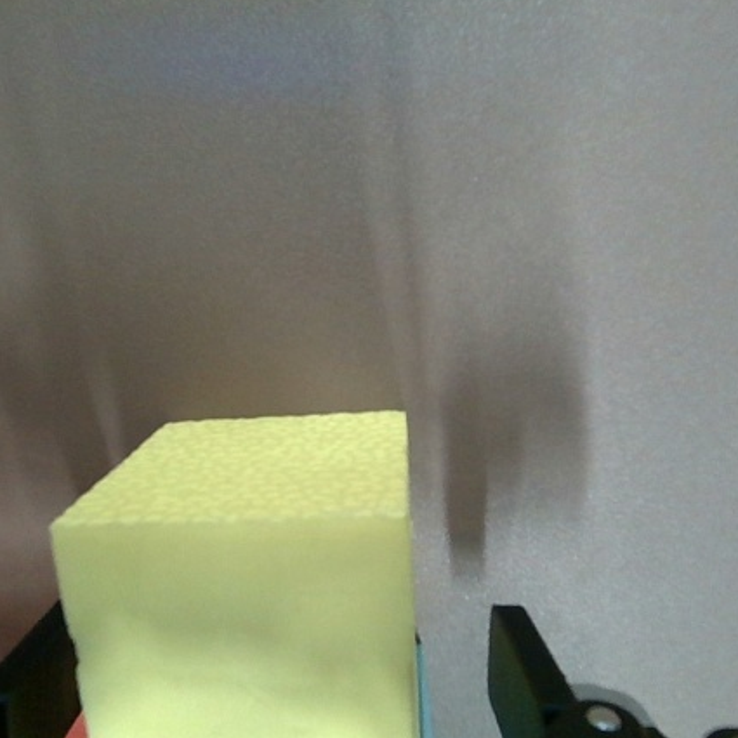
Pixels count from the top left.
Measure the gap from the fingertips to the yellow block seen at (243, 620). About 58 millimetres straight-line.
